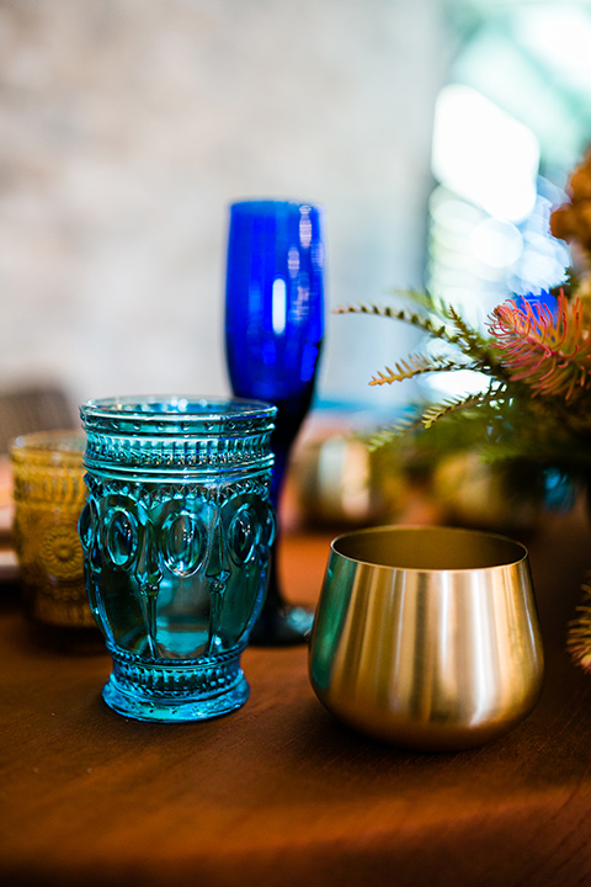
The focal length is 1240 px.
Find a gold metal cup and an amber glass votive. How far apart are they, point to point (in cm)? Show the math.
Gold metal cup: at (427, 637), depth: about 46.3 cm
Amber glass votive: at (52, 538), depth: about 56.9 cm
Gap in the image plane: about 16.4 cm
Depth gap = 56.9 - 46.3 = 10.6 cm
Total distance = sqrt(gap in the image plane^2 + depth gap^2) = sqrt(16.4^2 + 10.6^2) = 19.5 cm
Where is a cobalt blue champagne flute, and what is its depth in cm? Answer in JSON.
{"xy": [277, 348], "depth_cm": 61.9}
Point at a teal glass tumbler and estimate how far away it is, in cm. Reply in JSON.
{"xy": [177, 547], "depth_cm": 49.5}
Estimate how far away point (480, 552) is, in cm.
53.3
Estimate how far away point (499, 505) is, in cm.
76.7
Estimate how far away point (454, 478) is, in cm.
78.4
